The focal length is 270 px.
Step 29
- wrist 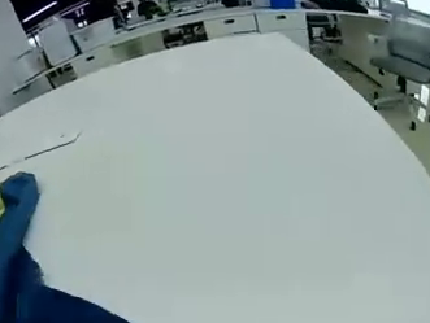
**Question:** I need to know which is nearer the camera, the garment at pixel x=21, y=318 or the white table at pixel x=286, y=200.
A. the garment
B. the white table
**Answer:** A. the garment

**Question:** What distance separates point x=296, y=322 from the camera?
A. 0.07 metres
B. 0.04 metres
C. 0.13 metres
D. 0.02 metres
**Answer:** C. 0.13 metres

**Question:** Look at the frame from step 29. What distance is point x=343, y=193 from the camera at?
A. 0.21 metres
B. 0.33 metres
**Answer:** A. 0.21 metres

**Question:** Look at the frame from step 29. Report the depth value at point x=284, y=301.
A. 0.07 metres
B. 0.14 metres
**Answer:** B. 0.14 metres

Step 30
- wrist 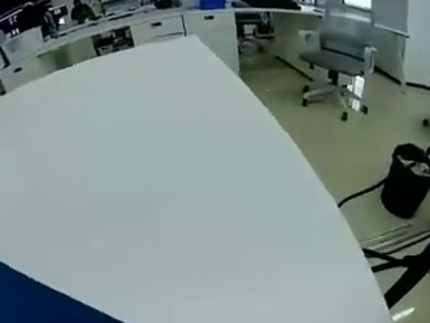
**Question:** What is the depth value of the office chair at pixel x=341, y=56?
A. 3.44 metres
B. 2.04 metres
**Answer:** B. 2.04 metres

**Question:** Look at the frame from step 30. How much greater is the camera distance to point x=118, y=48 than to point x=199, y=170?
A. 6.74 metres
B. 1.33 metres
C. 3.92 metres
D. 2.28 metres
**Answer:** C. 3.92 metres

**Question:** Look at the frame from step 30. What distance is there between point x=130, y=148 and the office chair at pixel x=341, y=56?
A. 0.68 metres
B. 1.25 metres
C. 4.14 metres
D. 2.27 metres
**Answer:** D. 2.27 metres

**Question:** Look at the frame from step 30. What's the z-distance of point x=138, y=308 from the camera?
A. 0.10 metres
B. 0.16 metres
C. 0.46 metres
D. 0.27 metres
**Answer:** B. 0.16 metres

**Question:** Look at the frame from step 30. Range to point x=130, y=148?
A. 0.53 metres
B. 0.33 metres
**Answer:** B. 0.33 metres

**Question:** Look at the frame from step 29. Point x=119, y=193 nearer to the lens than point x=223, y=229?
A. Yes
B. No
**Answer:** B. No

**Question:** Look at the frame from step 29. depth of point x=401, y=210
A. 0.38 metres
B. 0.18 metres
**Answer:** B. 0.18 metres

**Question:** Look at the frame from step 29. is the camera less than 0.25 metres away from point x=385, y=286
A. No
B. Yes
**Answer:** B. Yes

